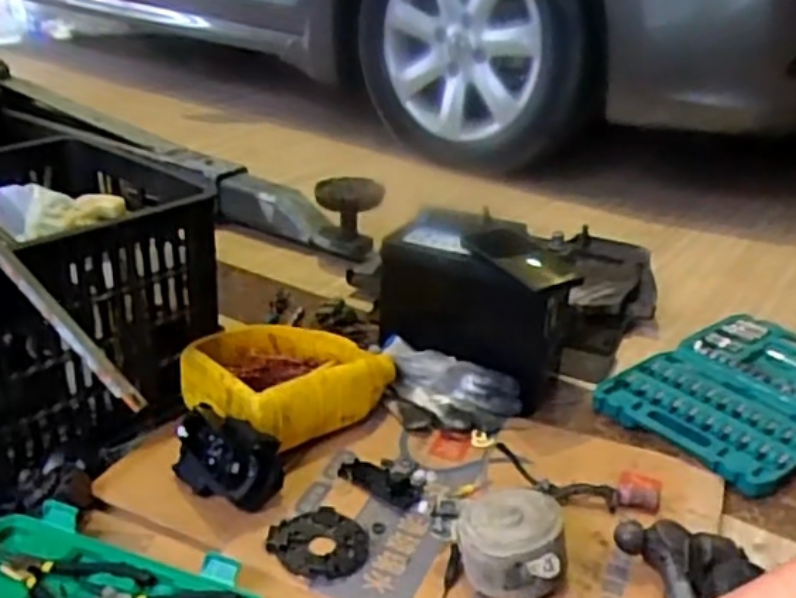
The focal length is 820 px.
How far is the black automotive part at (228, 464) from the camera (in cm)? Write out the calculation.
Endpoints: (176, 432), (284, 478)
Physical size ≈ 12.4 cm
Apparent size = √((284 - 176)² + (478 - 432)²) = 117 px
Distance from the camera = focal length × physical size / apparent size = 820 × 12.4 / 117 = 86.9 cm
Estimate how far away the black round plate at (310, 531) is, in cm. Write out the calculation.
Endpoints: (265, 543), (369, 543)
Physical size ≈ 10.4 cm
Apparent size = 369 - 265 = 104 px
Distance from the camera = focal length × physical size / apparent size = 820 × 10.4 / 104 = 82.0 cm
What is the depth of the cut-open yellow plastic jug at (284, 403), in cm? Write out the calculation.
Endpoints: (192, 343), (367, 415)
Physical size ≈ 23.2 cm
Apparent size = √((367 - 192)² + (415 - 343)²) = 189 px
Distance from the camera = focal length × physical size / apparent size = 820 × 23.2 / 189 = 100.7 cm
